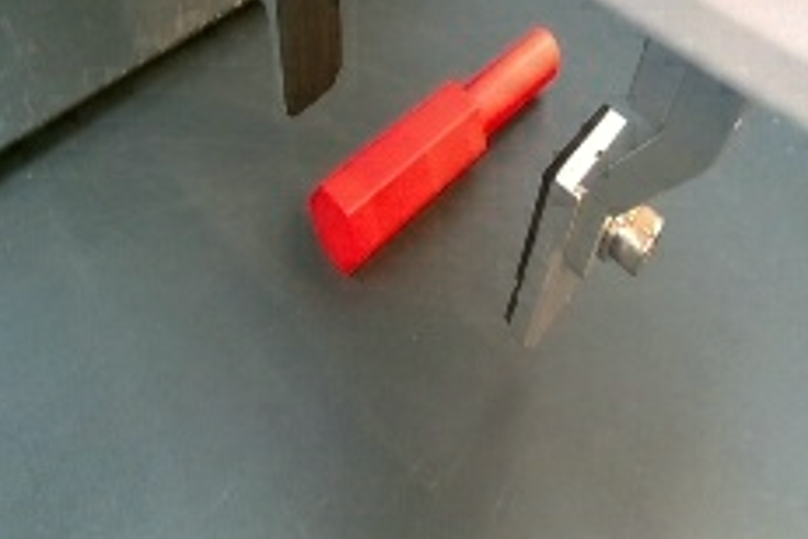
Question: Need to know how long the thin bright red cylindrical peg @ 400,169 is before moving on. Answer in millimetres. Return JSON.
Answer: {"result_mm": 100}

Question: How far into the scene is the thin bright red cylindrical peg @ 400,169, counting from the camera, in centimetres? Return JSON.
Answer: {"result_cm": 15.5}

